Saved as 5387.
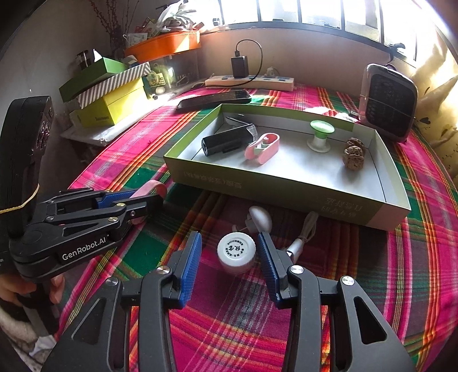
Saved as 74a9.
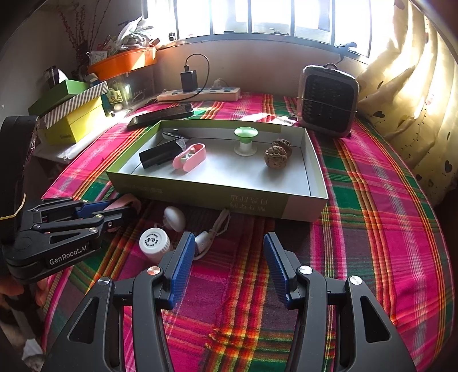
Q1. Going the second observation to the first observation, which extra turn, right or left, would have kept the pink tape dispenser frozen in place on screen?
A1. right

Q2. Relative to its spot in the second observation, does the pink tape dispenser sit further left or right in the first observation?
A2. right

